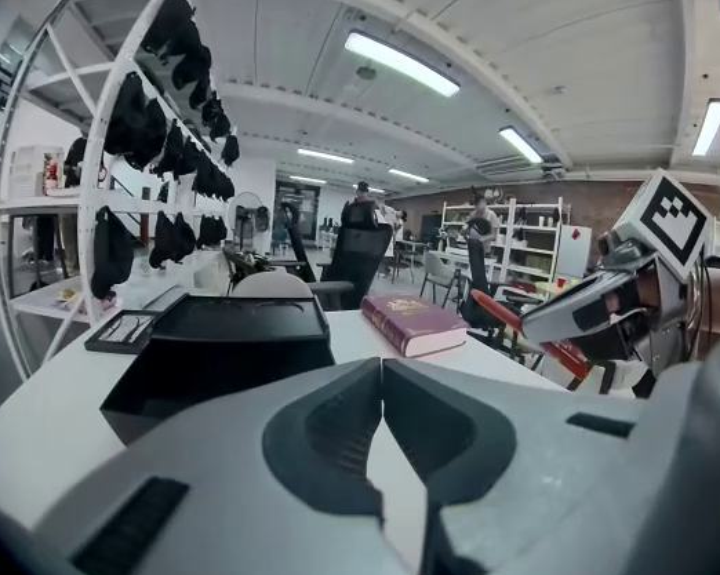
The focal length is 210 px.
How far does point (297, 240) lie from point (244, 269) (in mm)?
864

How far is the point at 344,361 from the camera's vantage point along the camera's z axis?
13.22 inches

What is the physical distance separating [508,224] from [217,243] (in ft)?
15.411

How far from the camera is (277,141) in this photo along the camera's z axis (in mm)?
3719

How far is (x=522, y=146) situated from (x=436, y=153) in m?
1.715

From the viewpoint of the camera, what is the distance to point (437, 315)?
44.1cm

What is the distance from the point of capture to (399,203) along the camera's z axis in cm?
535.3

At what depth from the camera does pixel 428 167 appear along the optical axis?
4397 millimetres

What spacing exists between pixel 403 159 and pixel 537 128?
297.6cm

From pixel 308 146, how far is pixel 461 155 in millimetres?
3379

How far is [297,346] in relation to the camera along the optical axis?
0.274 meters

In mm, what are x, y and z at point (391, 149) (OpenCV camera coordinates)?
(625, -2902, 3761)

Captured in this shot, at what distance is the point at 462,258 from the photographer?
248.5cm

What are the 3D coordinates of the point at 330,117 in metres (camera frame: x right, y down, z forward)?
(-0.507, -2.575, 2.559)

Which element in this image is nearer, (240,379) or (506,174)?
(240,379)

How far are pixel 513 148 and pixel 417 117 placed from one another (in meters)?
1.949

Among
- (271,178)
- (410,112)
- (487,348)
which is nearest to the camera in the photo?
(487,348)

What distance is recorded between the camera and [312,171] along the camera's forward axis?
4392mm

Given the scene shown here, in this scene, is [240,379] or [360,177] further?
[360,177]

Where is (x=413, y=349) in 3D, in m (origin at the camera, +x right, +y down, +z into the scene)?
(0.090, 0.109, 0.351)

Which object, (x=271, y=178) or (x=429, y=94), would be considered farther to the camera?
(x=271, y=178)

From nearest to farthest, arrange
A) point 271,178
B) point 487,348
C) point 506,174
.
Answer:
point 487,348 < point 506,174 < point 271,178

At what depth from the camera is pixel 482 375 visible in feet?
1.005
